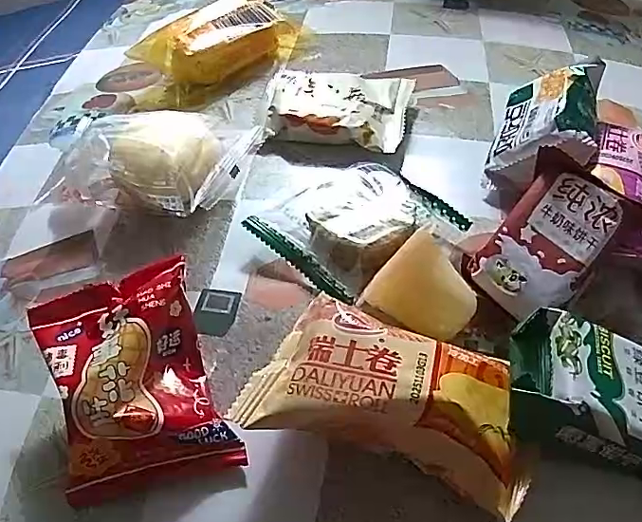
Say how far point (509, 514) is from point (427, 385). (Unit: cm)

I'd say 5.1 cm.

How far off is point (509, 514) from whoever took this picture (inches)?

6.7 in, roughly.

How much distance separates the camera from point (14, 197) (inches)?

It's about 13.2 in away.

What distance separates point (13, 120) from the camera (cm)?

About 39.9 cm from the camera.

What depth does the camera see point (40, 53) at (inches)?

Looks like 18.6 in.

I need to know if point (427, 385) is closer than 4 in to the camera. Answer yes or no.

No.

